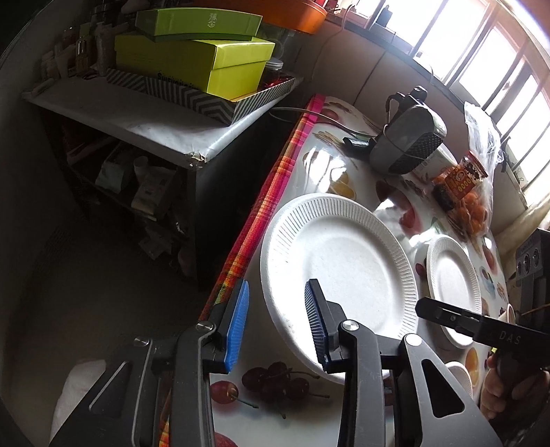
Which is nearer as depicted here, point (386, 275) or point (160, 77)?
point (386, 275)

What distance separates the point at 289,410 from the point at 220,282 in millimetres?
109

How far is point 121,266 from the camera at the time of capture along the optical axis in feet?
2.123

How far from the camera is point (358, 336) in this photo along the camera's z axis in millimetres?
67

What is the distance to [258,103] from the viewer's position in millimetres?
286

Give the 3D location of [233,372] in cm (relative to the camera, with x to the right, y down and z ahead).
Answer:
(-2.7, 9.7, 11.3)

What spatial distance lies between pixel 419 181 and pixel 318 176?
0.283 meters

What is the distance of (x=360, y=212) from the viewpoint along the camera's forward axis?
210mm

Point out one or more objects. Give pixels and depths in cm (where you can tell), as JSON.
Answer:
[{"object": "white foam plate", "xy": [339, 261], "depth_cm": 18.0}, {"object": "grey mesh-fronted appliance", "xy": [408, 144]}]

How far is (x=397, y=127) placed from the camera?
234 mm

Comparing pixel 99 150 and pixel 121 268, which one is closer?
pixel 99 150

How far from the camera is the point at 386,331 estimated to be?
0.151 m

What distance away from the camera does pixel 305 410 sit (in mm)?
108

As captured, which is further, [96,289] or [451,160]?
[96,289]

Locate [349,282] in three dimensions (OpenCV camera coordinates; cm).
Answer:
(6.5, 5.1, 17.2)

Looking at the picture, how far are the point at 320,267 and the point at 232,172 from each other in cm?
28.3

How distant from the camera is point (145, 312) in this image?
23.66 inches

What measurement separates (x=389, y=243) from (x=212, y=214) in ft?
1.062
